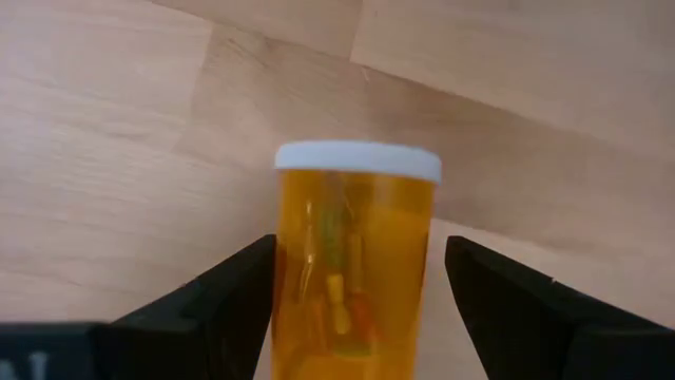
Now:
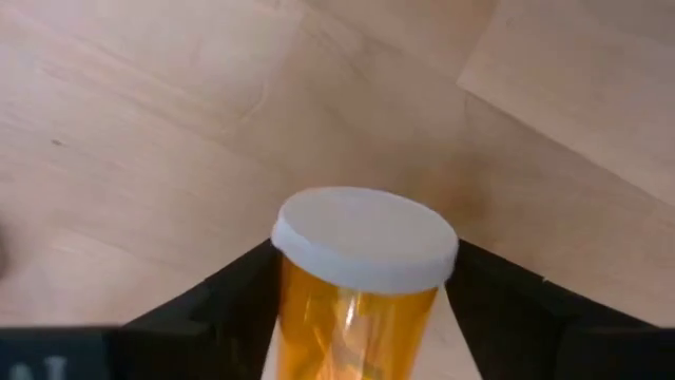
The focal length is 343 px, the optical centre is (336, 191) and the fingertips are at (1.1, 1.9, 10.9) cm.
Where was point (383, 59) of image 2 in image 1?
[284, 52]
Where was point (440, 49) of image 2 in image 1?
[328, 37]
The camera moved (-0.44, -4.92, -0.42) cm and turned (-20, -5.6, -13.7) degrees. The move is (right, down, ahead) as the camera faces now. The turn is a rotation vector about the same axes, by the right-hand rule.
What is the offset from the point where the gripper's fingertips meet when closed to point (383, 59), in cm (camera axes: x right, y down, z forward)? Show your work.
Match in image 1: (284, 52)
Lens distortion: small
Without the rotation = (284, 52) rotated by (20, 5.6, 13.7) degrees = (369, -123)
Disparity in y = -123 - 59 = -182 px
Pixels from centre = -123 - 191 = -314 px
Depth = (focal length * move down - pixels from centre * move ahead) / disparity = (343 * (-4.92) - (-314) * (-0.42)) / (-182) = (-1687.56 - 131.88) / (-182) = -1819.44 / (-182) = 10.0 cm
Right of the camera = (x - centre x) * depth / focal length = (383 - 336) * 10.0 / 343 = 1.4 cm
Down from the camera = (y - centre y) * depth / focal length = (59 - 191) * 10.0 / 343 = -3.8 cm
From the fingertips = (right, down, depth) - fingertips = (1.4, -3.8, 10.0) - (1.1, 1.9, 10.9) = (0.3, -5.7, -0.9) cm
Between the fingers? no
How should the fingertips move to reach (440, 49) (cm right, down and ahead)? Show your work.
Match in image 1: (328, 37)
Lens distortion: small
Without the rotation = (328, 37) rotated by (20, 5.6, 13.7) degrees = (428, -135)
Disparity in y = -135 - 49 = -184 px
Pixels from centre = -135 - 191 = -326 px
Depth = (focal length * move down - pixels from centre * move ahead) / disparity = (343 * (-4.92) - (-326) * (-0.42)) / (-184) = (-1687.56 - 136.92) / (-184) = -1824.48 / (-184) = 9.9 cm
Right of the camera = (x - centre x) * depth / focal length = (440 - 336) * 9.9 / 343 = 3.0 cm
Down from the camera = (y - centre y) * depth / focal length = (49 - 191) * 9.9 / 343 = -4.1 cm
From the fingertips = (right, down, depth) - fingertips = (3.0, -4.1, 9.9) - (1.1, 1.9, 10.9) = (1.9, -6.0, -1.0) cm
Between the fingers? no
